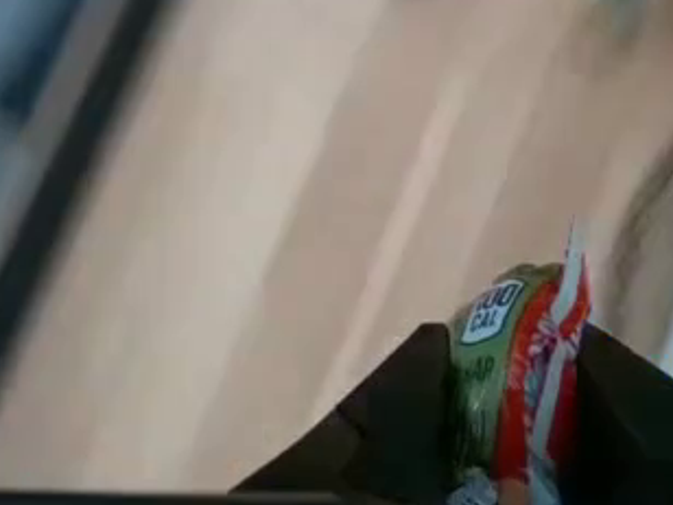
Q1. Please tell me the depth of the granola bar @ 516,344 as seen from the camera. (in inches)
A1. 3.3 in.

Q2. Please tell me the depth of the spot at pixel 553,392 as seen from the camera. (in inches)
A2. 3.2 in.

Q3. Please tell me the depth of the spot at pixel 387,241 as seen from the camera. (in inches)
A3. 14.4 in.

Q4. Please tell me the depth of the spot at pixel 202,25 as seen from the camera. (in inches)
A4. 15.1 in.

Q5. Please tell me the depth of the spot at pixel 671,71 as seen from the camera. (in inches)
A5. 14.3 in.

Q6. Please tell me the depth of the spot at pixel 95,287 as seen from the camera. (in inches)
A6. 14.6 in.

